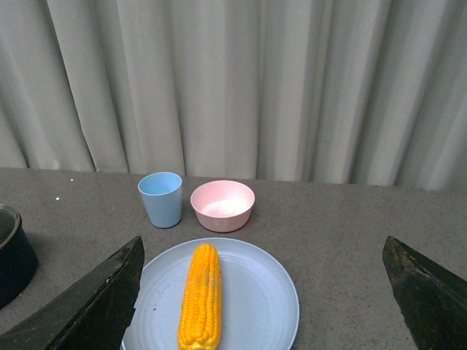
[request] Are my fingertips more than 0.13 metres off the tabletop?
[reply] yes
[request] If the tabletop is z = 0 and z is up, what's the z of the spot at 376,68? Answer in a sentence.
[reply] It's 0.246 metres up.
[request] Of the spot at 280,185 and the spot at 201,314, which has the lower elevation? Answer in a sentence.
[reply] The spot at 280,185 is lower.
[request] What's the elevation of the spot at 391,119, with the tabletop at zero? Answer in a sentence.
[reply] It's 0.150 metres up.
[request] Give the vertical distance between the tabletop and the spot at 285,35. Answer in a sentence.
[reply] Its height is 0.306 metres.
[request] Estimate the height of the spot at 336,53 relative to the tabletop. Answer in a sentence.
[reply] It's 0.273 metres up.
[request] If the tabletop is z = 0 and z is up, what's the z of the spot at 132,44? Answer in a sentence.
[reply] It's 0.294 metres up.
